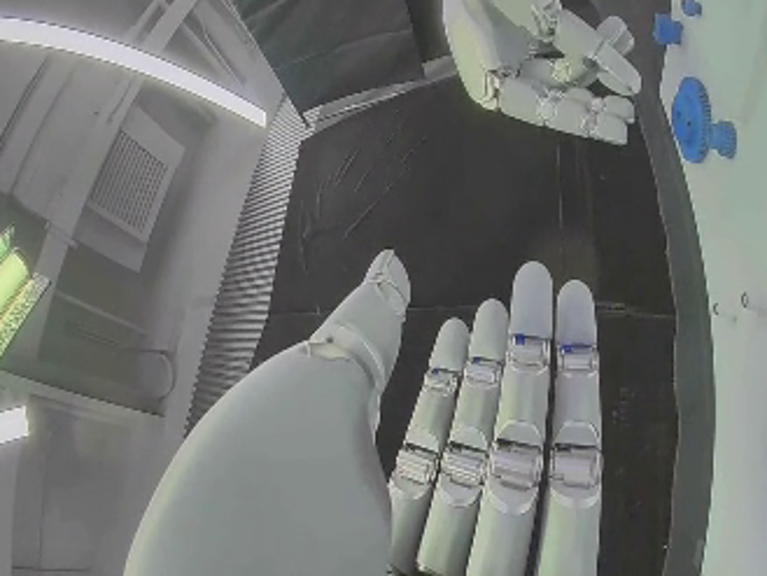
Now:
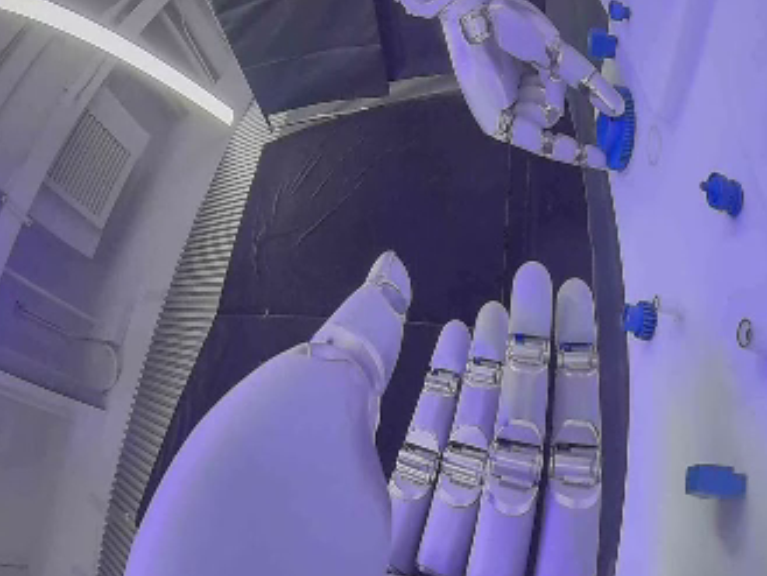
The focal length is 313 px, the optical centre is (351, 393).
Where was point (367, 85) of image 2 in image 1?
[401, 69]
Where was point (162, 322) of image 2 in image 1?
[213, 328]
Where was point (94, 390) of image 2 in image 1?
[151, 398]
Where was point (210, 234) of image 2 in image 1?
[255, 236]
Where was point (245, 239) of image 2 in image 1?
[291, 237]
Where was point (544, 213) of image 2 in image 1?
[596, 186]
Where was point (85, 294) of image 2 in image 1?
[134, 308]
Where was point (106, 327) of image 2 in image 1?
[158, 337]
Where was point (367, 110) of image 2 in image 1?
[403, 94]
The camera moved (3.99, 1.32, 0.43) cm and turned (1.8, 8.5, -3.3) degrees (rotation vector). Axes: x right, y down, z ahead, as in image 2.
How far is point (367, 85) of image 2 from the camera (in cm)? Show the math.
Match in image 1: (401, 69)
Lens distortion: too large to triangulate
Depth by eye ≈ 104.1 cm
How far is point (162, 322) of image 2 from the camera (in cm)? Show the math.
Match in image 1: (213, 328)
Lens distortion: too large to triangulate
Depth by eye ≈ 135.8 cm
